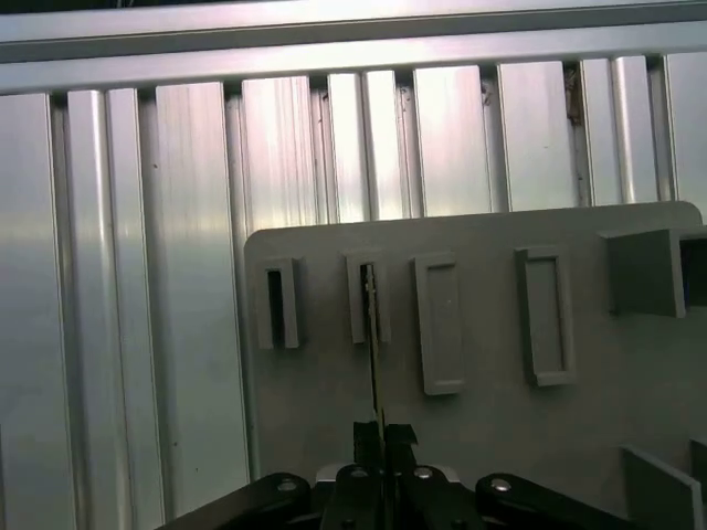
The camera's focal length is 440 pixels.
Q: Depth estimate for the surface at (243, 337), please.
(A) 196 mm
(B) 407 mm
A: A
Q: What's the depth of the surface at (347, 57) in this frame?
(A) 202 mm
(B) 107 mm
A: A
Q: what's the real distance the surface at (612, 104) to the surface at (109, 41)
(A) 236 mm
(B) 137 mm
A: A
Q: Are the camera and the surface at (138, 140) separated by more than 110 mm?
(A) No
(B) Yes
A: B
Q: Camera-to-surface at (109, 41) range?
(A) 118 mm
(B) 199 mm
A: B
